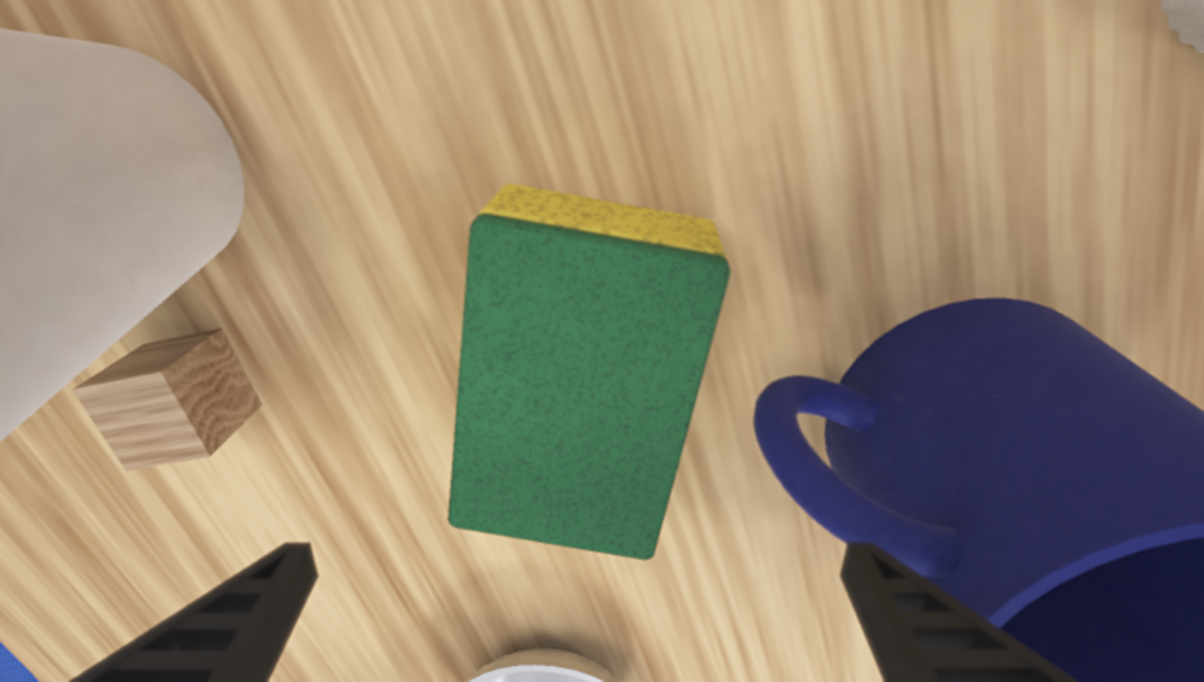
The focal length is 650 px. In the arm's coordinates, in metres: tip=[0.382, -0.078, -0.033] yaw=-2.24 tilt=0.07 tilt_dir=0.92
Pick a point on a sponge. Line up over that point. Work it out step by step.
Sponge: pixel (579, 367)
Where the gripper would land: (599, 402)
Gap right in the image ≈ -0.005 m
Gap up in the image ≈ 0.009 m
Image right, in the arm's axes = (cos(yaw), sin(yaw)) = (cos(-2.24), sin(-2.24)) = (-0.620, -0.784)
Image up, in the arm's axes = (-sin(yaw), cos(yaw)) = (0.784, -0.620)
Move = gap right · image right + gap up · image up = -0.005 · (-0.620, -0.784) + 0.009 · (0.784, -0.620) = (0.010, -0.002) m
Target = tip + move = (0.382, -0.078) + (0.010, -0.002) = (0.392, -0.080) m
Distance to move = √(0.010² + (-0.002)²) = 0.010 m
Lined up to begin with (within 0.02 m)? 0.010 < 0.02, so yes
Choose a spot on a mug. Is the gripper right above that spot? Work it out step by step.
Mug: pixel (1015, 480)
Where the gripper would land: (599, 402)
Gap right in the image ≈ 0.082 m
Gap up in the image ≈ 0.006 m, ignoring height (the point only appears below the landing spot because of the viewpoint)
Image right, in the arm's axes = (cos(yaw), sin(yaw)) = (cos(-2.24), sin(-2.24)) = (-0.620, -0.784)
Image up, in the arm's axes = (-sin(yaw), cos(yaw)) = (0.784, -0.620)
Move = gap right · image right + gap up · image up = 0.082 · (-0.620, -0.784) + 0.006 · (0.784, -0.620) = (-0.046, -0.068) m
Target = tip + move = (0.382, -0.078) + (-0.046, -0.068) = (0.336, -0.146) m
Distance to move = √((-0.046)² + (-0.068)²) = 0.082 m
Lined up (within 0.02 m)? 0.082 ≥ 0.02, so no
